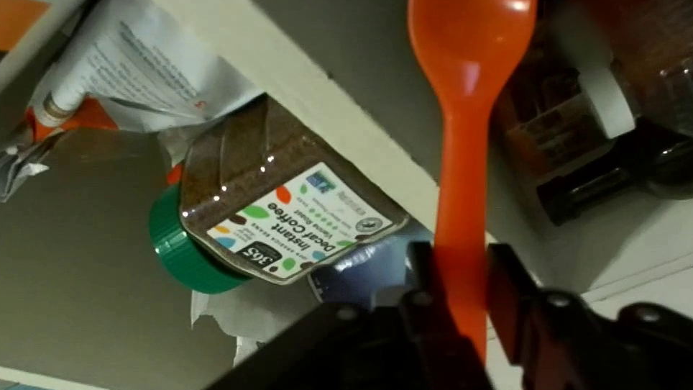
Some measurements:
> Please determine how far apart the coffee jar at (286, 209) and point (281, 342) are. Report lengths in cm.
roughly 12.9 centimetres
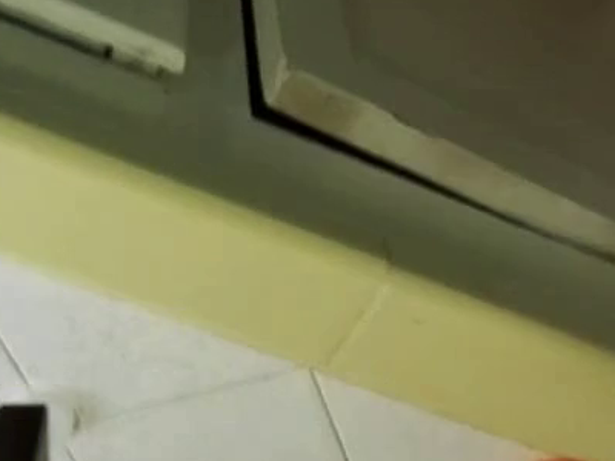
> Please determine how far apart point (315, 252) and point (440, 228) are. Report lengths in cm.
roughly 8.3 centimetres
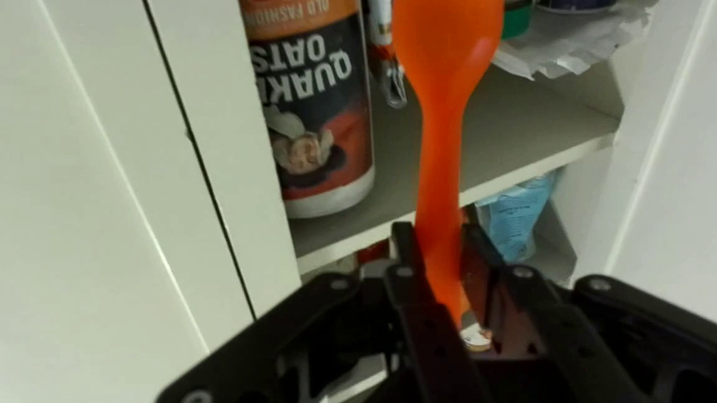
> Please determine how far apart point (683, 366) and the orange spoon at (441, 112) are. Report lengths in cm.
roughly 10.4 centimetres
